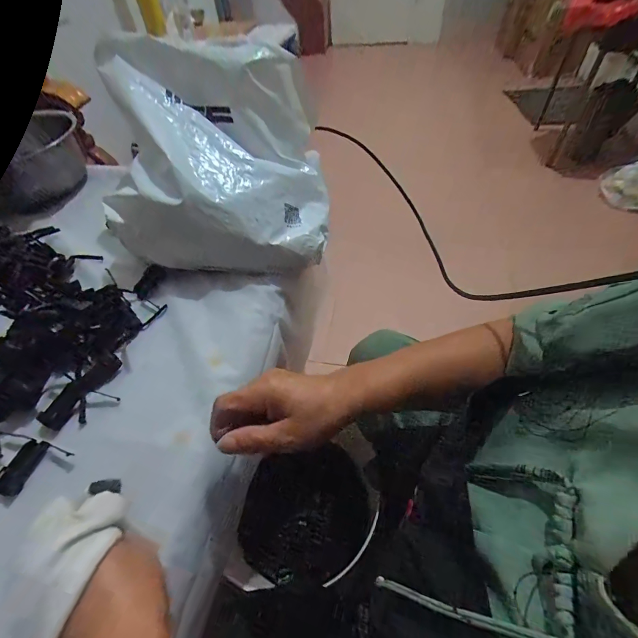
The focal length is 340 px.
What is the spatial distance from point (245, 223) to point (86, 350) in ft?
0.77

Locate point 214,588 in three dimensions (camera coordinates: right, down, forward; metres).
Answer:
(-0.082, 0.212, 0.266)

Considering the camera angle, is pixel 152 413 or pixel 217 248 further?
pixel 217 248

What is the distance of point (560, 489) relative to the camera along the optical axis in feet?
0.63

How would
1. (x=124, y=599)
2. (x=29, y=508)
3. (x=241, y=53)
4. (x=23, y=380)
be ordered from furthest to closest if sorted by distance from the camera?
(x=241, y=53) > (x=23, y=380) > (x=29, y=508) > (x=124, y=599)

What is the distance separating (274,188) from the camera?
43.9 cm

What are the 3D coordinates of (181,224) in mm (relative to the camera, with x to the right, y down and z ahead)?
(-166, -114, 410)

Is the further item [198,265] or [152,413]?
[198,265]

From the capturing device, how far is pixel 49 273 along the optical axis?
0.46 meters

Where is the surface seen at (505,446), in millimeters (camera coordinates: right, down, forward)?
(131, 89, 237)

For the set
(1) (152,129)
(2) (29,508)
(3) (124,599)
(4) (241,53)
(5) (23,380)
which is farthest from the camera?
(4) (241,53)

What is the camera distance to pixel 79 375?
372 millimetres

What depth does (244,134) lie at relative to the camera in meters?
0.47

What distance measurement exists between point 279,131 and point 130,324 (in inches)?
12.95

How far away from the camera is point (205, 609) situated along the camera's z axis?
256 mm

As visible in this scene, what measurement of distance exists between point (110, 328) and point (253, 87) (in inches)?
14.09

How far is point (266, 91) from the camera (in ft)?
1.50

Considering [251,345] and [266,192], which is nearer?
[251,345]

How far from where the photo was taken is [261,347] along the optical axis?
38.7 centimetres

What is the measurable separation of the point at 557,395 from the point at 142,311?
1.422 ft

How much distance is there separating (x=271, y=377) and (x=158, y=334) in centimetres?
19.9

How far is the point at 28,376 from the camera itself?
36.6cm

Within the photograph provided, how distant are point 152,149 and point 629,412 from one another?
49.8cm
